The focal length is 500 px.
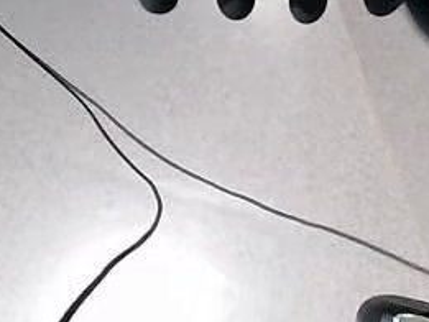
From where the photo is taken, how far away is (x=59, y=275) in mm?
650

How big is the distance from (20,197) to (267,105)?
34.6cm

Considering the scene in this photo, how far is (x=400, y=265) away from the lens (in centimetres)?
55.8

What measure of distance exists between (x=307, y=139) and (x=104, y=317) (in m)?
0.33

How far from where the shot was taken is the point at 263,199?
2.044 feet

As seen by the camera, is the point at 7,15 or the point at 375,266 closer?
the point at 375,266

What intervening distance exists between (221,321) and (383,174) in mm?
263

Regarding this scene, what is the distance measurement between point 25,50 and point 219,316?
1.565 feet

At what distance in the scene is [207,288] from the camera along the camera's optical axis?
0.60 metres

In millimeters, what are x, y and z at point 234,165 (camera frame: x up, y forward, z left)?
(-5, 647, -27)

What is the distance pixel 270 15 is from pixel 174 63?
5.80 inches

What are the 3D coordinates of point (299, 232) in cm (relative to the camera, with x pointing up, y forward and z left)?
(-8.6, 59.9, -10.4)

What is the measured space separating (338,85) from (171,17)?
0.26 m

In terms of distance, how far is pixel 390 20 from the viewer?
65.9cm

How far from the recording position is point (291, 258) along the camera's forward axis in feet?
1.94

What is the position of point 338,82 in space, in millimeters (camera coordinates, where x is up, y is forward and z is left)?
(103, 650, -162)

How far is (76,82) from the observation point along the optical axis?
0.74 m

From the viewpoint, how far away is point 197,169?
65.6 centimetres

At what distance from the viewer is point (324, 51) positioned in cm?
66.8
